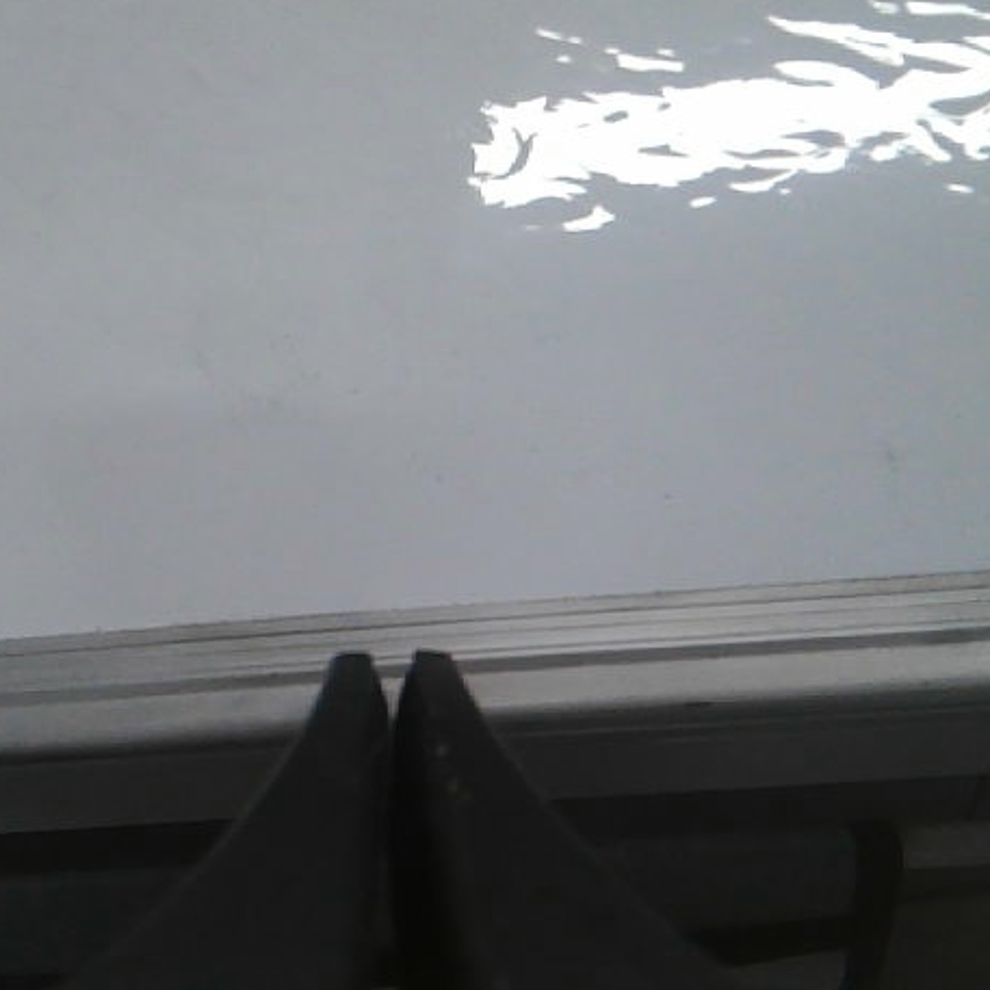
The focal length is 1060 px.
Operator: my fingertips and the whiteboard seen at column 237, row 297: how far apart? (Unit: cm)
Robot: 10.4 centimetres
